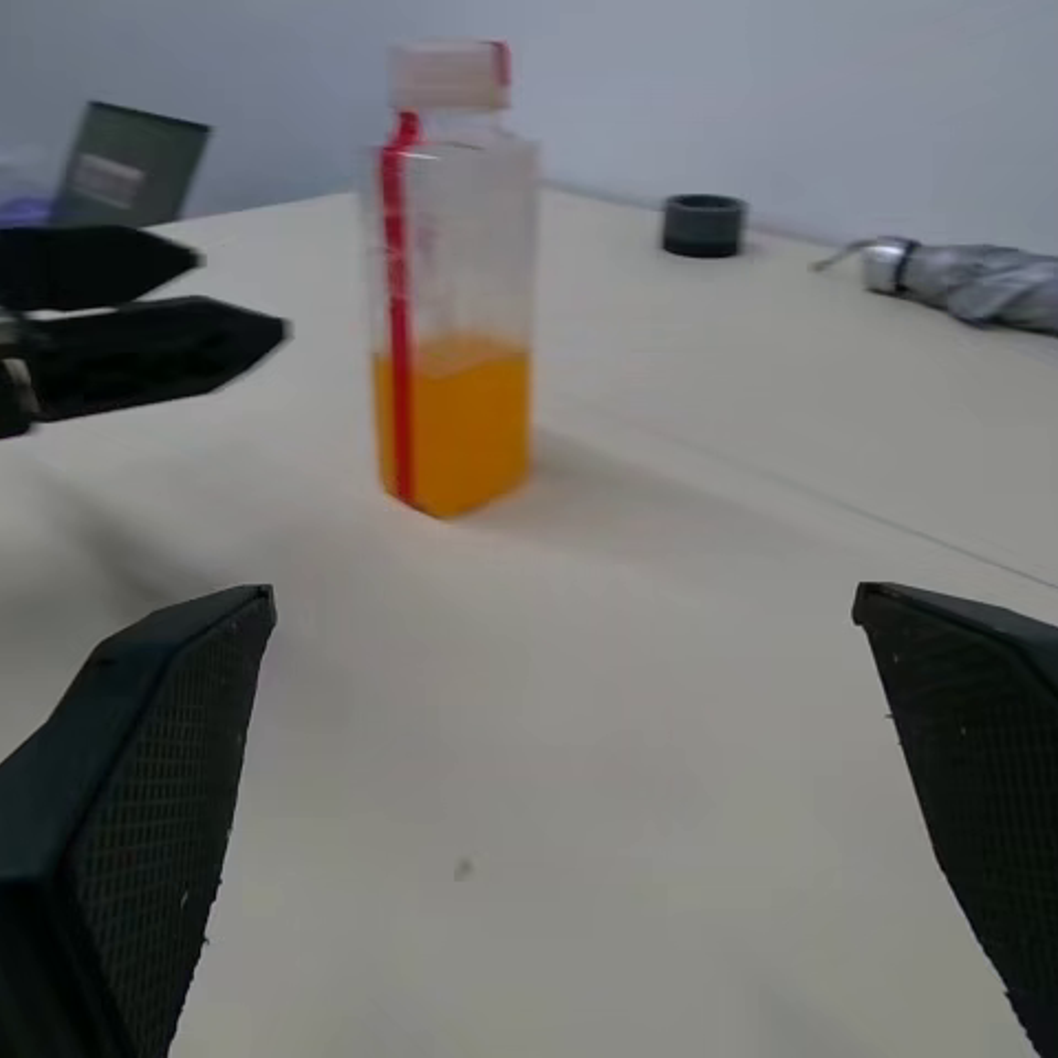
(1) Can u tell how long the bottle at (450, 289) is
(in inches) A rough figure will do. Format: JSON
Solution: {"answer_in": 7}
(2) Depth to the bottle at (450, 289), please. (in inches) A rough figure will do. Format: JSON
Solution: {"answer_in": 12}
